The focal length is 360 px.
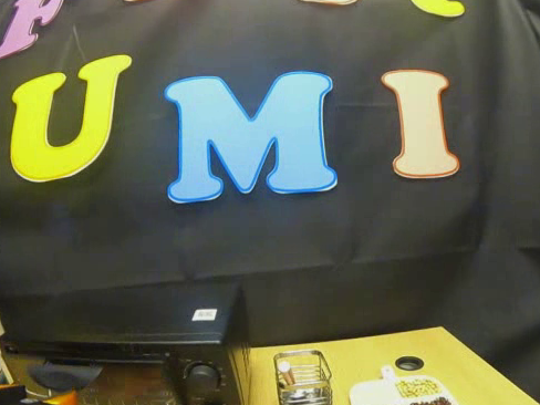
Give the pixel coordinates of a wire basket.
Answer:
(302, 388)

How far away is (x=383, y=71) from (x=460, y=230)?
1.447 feet

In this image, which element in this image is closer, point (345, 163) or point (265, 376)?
point (265, 376)

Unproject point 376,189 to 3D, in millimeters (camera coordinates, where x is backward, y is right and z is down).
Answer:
(-700, 215, -34)

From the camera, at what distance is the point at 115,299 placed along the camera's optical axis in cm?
52.8

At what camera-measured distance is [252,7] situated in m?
0.730

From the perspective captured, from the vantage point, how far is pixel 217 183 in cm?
69.5

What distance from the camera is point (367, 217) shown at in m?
0.695

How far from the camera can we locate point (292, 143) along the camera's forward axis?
703mm

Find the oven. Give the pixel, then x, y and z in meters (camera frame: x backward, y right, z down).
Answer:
(131, 328), at (-0.387, -0.176, 0.164)

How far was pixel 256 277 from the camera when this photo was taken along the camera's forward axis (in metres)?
0.685

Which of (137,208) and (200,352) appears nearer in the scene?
(200,352)

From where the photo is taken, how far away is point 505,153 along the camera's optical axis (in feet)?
2.270

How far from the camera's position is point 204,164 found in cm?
69.8

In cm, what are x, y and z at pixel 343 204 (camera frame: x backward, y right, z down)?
(-69.8, 14.5, 0.2)

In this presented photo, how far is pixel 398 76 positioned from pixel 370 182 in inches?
11.56

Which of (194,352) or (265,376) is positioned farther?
(265,376)

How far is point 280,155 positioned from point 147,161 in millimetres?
269

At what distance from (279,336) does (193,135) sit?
1.630ft
